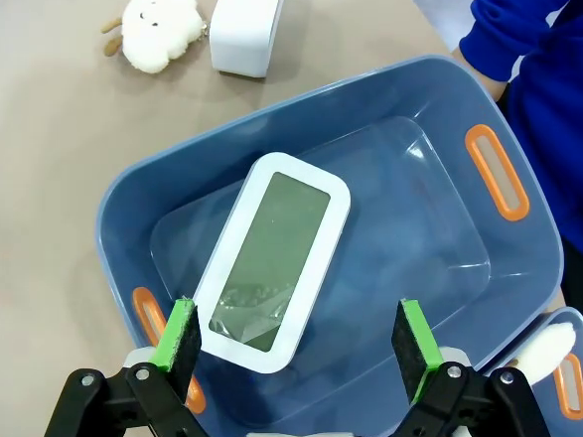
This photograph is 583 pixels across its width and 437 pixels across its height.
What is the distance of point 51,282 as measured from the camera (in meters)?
0.251

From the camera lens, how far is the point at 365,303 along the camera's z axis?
0.280m

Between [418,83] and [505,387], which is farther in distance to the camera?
[418,83]

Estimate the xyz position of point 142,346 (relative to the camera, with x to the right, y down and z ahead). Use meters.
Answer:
(-0.078, 0.067, 0.170)

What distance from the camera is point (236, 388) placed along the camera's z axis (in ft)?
0.829

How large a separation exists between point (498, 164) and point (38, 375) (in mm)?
421

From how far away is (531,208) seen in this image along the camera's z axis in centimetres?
23.6

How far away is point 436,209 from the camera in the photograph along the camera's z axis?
304 mm

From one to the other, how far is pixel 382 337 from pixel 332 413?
7.7cm

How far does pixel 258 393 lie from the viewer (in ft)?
0.833

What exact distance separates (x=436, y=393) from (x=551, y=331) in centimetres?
19.0

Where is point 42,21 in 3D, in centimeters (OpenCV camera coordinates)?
(-28.6, -22.8, 29.7)

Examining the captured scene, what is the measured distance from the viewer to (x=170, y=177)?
216mm

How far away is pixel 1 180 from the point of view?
0.260 meters

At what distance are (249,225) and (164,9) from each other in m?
0.219

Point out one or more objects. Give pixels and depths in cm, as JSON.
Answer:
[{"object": "binned clock", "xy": [274, 262], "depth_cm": 22.2}]

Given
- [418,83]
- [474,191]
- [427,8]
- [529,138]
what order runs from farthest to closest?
[427,8], [529,138], [474,191], [418,83]

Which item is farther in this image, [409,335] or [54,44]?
[54,44]
